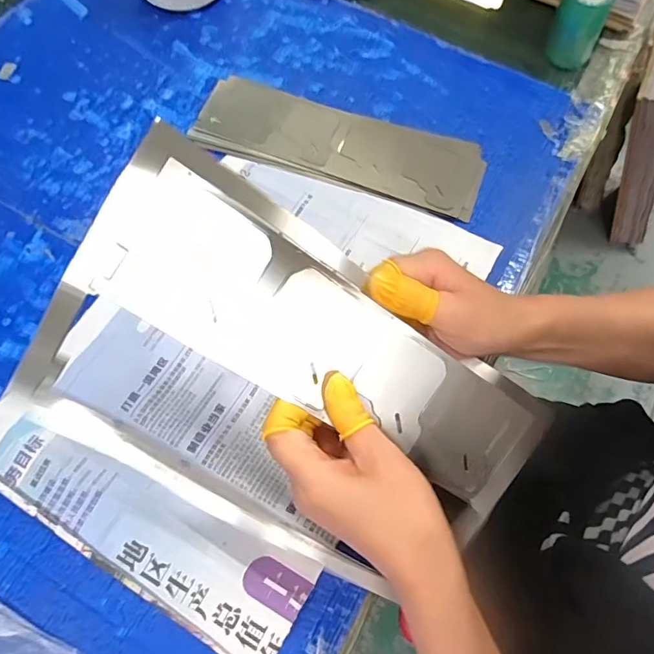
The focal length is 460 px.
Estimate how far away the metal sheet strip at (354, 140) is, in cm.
44.9
